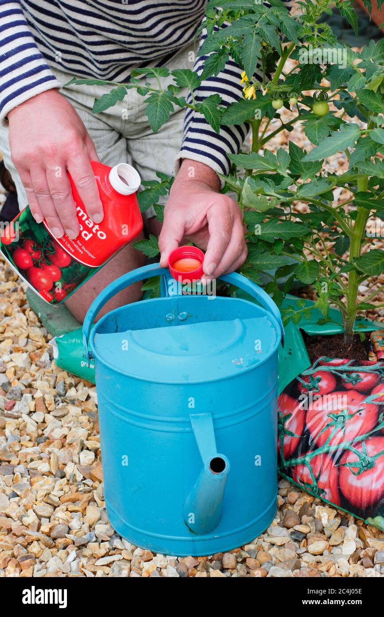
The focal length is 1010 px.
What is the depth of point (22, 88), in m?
1.257
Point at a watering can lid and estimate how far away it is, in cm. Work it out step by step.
Pixel: (189, 350)
Edge pixels: (96, 357), (277, 342)
Size in pixels = √((277 − 96)² + (357 − 342)²) = 182 px
Physical size ≈ 20.8 cm
Distance from the camera = focal length × physical size ÷ size in pixels = 1010 × 20.8 ÷ 182 = 115.4 cm
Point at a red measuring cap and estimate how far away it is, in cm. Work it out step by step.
Pixel: (186, 263)
Edge pixels: (182, 282), (190, 246)
Size in pixels = √((190 − 182)² + (282 − 246)²) = 37 px
Physical size ≈ 4.5 cm
Distance from the camera = focal length × physical size ÷ size in pixels = 1010 × 4.5 ÷ 37 = 122.8 cm
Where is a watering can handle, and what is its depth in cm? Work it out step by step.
Pixel: (166, 273)
Edge pixels: (93, 300), (264, 291)
Size in pixels = √((264 − 93)² + (300 − 291)²) = 171 px
Physical size ≈ 20.8 cm
Distance from the camera = focal length × physical size ÷ size in pixels = 1010 × 20.8 ÷ 171 = 122.9 cm
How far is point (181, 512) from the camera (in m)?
1.167
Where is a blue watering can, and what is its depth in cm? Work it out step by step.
Pixel: (186, 414)
Edge pixels: (166, 269), (196, 553)
Size in pixels = √((196 − 166)² + (553 − 269)²) = 286 px
Physical size ≈ 32.9 cm
Distance from the camera = focal length × physical size ÷ size in pixels = 1010 × 32.9 ÷ 286 = 116.2 cm
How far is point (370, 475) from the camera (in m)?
1.205
